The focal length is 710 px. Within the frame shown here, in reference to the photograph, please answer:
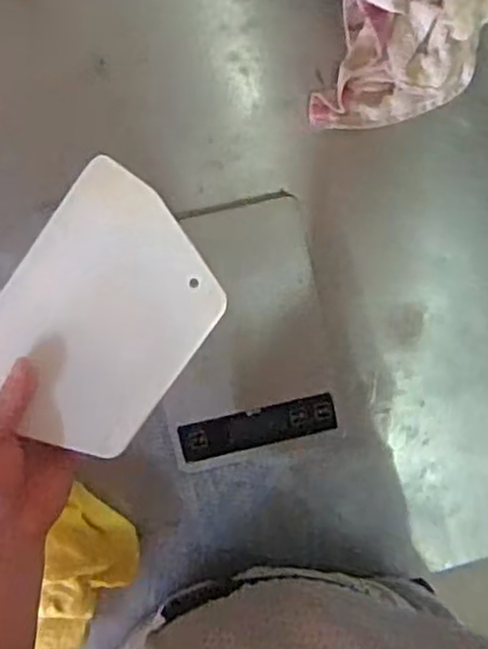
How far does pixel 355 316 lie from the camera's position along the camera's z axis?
665mm

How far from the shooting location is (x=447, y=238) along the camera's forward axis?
26.48 inches

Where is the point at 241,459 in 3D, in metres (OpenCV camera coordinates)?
(-0.002, 0.129, 0.683)

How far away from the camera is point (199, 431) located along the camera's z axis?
0.667 meters

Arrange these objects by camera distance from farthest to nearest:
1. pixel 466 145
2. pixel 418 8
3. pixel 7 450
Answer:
pixel 466 145 > pixel 418 8 > pixel 7 450

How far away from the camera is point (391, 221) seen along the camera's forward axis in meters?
0.657

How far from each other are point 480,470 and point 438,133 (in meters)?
0.332

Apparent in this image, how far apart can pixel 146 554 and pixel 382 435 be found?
0.852 feet

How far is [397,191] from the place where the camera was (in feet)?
2.133

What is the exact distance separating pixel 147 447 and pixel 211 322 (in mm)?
238

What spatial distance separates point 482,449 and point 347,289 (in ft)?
0.711

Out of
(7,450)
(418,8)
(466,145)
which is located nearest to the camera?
(7,450)

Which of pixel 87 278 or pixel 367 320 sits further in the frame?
pixel 367 320

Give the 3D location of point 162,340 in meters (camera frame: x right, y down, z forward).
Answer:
(-0.054, 0.010, 0.479)

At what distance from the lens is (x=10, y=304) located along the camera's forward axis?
1.547 feet

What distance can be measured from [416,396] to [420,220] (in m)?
0.170

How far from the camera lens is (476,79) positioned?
2.078 ft

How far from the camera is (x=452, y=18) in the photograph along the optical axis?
1.910 feet

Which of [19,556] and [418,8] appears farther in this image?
[418,8]

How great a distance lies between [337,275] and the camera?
654 mm

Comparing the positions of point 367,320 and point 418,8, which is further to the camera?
point 367,320

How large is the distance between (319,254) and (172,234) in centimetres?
21.4

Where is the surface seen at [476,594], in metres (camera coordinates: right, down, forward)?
(0.410, 0.476, 1.263)
